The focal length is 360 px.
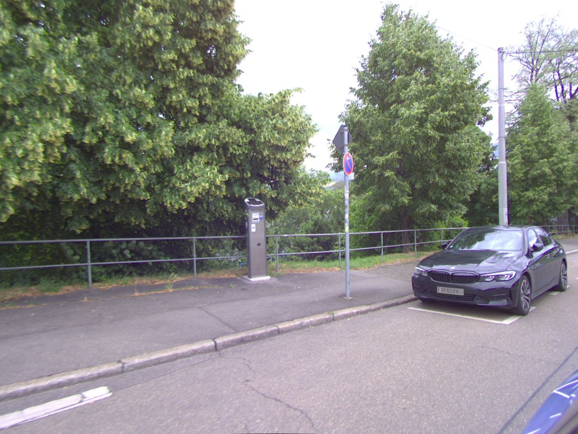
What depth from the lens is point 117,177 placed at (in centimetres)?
651

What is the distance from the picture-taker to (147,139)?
679cm

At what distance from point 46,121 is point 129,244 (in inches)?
158

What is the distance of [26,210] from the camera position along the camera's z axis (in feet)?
21.8

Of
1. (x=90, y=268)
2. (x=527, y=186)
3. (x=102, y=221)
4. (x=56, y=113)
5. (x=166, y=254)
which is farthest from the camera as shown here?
(x=527, y=186)

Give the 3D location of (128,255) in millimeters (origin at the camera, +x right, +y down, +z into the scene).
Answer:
(-3610, 833, 7959)

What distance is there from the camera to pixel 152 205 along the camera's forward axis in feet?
23.0

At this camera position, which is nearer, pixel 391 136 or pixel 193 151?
pixel 193 151

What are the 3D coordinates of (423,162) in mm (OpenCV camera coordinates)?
(4396, -1727, 11848)

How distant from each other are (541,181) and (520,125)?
3871 mm

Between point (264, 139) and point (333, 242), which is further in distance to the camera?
point (333, 242)

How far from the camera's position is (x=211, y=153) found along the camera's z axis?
25.1 ft

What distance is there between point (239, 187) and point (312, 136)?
2100 mm

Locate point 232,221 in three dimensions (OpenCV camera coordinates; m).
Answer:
(-1.42, 0.12, 8.95)

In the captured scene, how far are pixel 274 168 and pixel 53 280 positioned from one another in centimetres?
539

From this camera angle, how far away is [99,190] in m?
6.51

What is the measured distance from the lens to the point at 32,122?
5255 millimetres

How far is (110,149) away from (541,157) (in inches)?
1053

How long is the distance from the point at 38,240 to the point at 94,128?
2.75 metres

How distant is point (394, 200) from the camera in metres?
11.6

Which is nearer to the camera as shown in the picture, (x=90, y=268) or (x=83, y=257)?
(x=90, y=268)

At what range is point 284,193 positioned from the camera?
836 centimetres

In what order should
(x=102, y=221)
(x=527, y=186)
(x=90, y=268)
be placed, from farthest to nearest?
(x=527, y=186) > (x=102, y=221) > (x=90, y=268)
